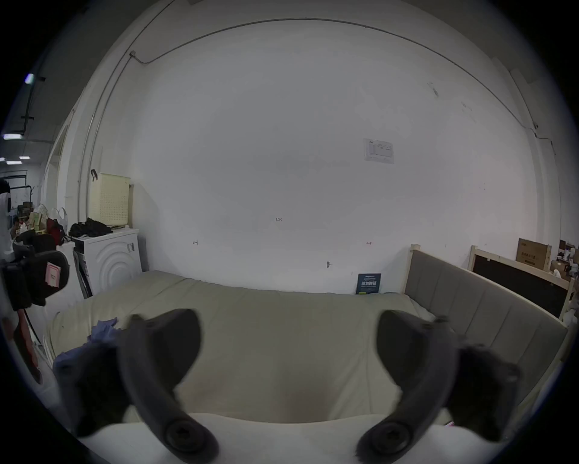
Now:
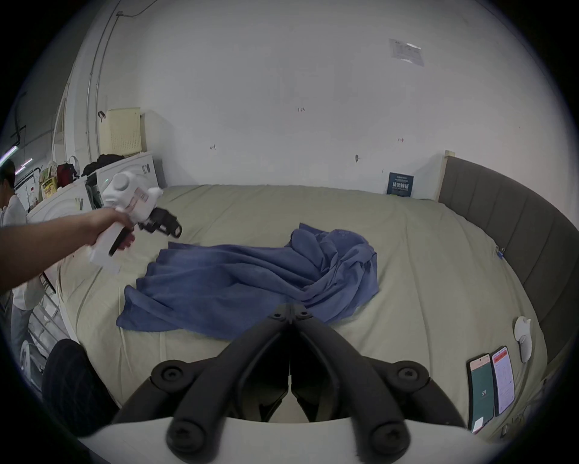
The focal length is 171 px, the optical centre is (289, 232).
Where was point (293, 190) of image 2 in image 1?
[269, 299]
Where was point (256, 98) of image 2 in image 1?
[238, 203]
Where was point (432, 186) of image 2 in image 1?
[399, 279]
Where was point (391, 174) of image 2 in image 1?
[360, 275]
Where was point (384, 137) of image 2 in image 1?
[353, 243]
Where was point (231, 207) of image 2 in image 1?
[215, 320]
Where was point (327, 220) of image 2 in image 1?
[299, 340]
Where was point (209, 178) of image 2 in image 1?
[191, 271]
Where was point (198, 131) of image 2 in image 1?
[182, 223]
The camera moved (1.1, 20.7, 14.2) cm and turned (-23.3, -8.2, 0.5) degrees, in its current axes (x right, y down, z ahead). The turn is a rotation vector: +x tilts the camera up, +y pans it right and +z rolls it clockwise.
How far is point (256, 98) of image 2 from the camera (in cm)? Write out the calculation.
Match in image 1: (238, 203)
Lens distortion: too large to triangulate
Depth by eye ≈ 84.4 cm
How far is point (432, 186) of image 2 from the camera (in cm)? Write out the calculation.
Match in image 1: (399, 279)
Lens distortion: too large to triangulate
Depth by eye ≈ 85.8 cm
